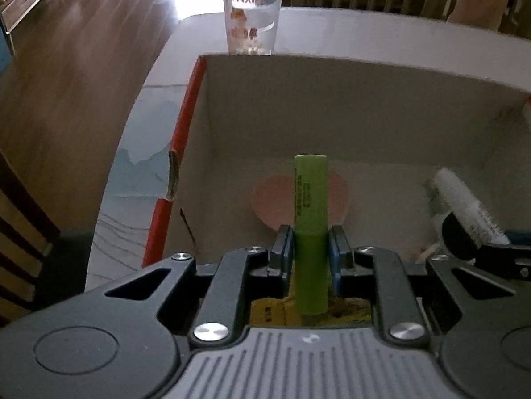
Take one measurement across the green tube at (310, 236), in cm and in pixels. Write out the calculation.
Actual span ≈ 7.6 cm
Endpoints: (310, 154), (311, 314)
Span in the image = √((311 - 310)² + (314 - 154)²) = 160 px
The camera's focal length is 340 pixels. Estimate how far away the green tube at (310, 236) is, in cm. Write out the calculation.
Distance = focal length · actual span / span in the image = 340 · 7.6 / 160 = 16.1 cm
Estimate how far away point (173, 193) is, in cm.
15.8
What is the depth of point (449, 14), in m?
1.03
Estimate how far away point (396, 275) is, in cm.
9.0
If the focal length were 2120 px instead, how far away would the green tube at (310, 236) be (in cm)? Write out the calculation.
Distance = focal length · actual span / span in the image = 2120 · 7.6 / 160 = 100.7 cm
